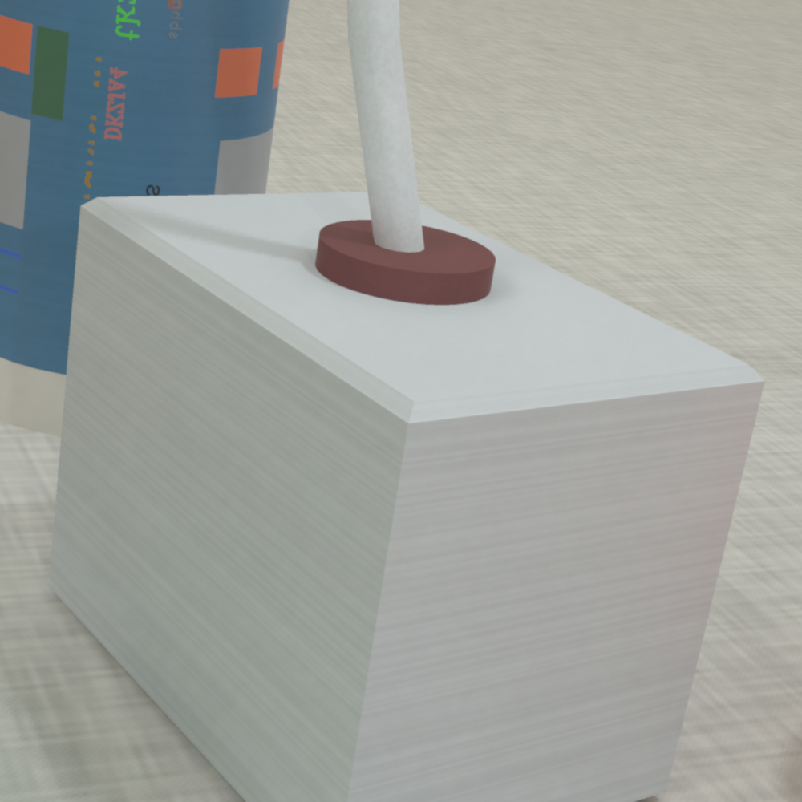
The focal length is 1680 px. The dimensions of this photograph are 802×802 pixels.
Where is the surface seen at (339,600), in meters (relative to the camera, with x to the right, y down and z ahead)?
(-0.008, 0.027, 0.229)

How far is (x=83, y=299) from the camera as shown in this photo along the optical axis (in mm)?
286

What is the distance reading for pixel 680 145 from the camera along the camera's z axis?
0.822 m

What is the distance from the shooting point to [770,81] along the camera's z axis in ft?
3.529

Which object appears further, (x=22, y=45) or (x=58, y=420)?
(x=58, y=420)

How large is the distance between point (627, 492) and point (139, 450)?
82mm

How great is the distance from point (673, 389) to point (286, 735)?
0.075 metres

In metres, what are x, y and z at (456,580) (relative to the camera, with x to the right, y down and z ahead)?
(0.008, 0.024, 0.228)

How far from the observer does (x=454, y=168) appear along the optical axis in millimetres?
699

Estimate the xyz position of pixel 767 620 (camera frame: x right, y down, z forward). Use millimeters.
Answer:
(75, 45, 345)

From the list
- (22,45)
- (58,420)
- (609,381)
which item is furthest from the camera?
(58,420)

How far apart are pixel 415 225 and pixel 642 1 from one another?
120.3 centimetres

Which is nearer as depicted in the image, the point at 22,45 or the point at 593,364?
the point at 593,364

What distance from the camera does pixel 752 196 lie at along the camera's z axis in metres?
0.734

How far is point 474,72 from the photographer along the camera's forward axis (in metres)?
0.935

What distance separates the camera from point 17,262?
1.206 feet

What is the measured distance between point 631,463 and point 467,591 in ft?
0.101

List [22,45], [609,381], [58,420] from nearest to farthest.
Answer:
[609,381] → [22,45] → [58,420]

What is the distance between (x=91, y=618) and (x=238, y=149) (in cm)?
12.2

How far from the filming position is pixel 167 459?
0.873 ft

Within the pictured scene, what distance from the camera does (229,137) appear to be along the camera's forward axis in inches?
14.45

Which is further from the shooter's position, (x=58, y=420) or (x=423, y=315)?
(x=58, y=420)

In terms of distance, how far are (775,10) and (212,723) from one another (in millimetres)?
1353
